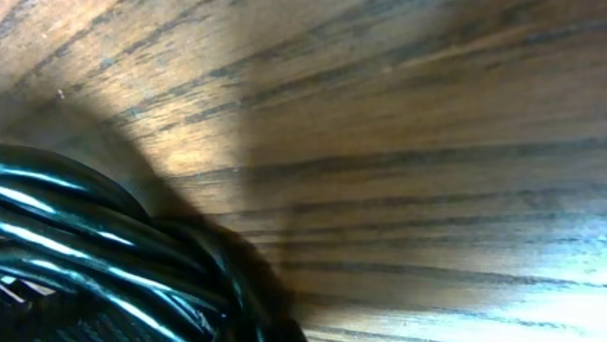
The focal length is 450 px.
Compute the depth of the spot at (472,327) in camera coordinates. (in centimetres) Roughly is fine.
That's 8 cm.
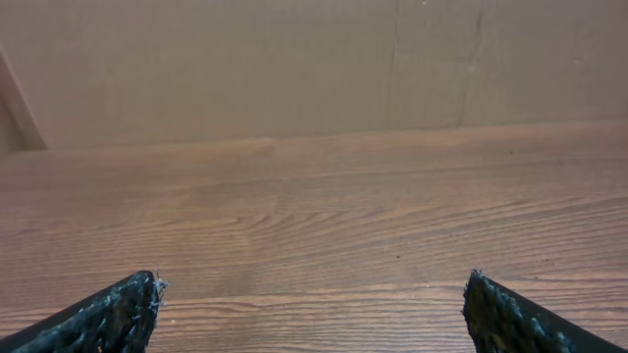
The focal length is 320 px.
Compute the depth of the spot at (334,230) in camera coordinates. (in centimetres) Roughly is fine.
That's 37 cm.
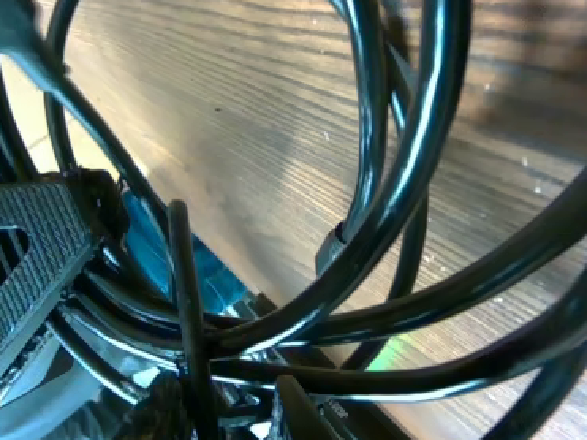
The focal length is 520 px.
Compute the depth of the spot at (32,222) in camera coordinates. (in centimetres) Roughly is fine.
That's 10 cm.
